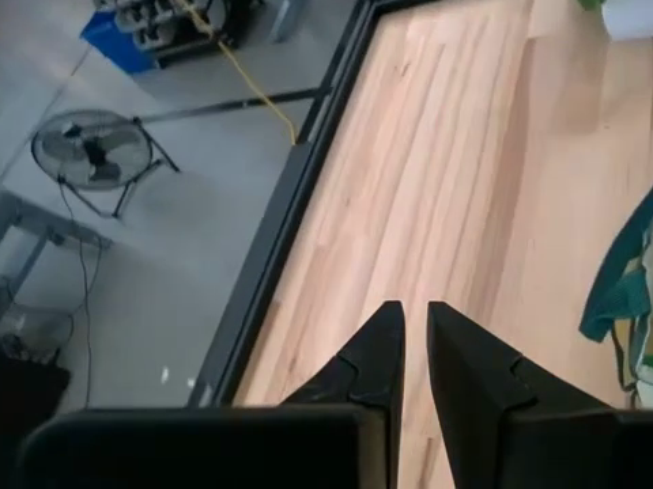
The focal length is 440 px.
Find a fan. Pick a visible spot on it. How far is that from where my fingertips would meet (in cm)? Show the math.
Where the fingertips would meet: at (417, 325), depth ≈ 11.0 cm
Fan: at (93, 144), depth ≈ 215.7 cm
Ahead = object depth − fingertip depth = 215.7 − 11.0 = 204.7 cm
Right of the fingertips ≈ -140.9 cm
Down from the fingertips ≈ -53.3 cm
Total distance = √(ahead² + right² + down²) = √(204.7² + (-140.9)² + (-53.3)²) = 254.2 cm
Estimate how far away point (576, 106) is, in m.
0.47
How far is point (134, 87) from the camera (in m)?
3.06
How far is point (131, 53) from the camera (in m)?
2.96
